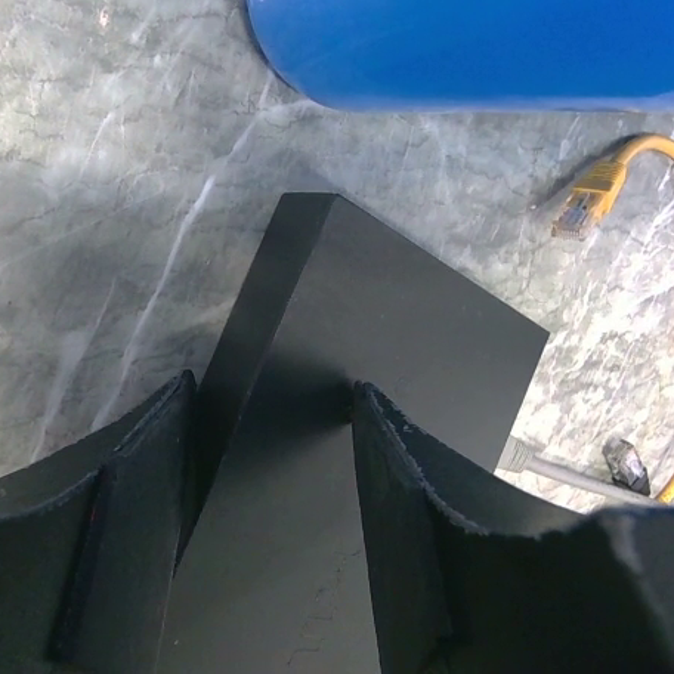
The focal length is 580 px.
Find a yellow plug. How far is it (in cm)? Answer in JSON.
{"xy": [591, 197], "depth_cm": 20.4}
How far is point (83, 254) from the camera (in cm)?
13.4
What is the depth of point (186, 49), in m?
0.137
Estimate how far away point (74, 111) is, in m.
0.127
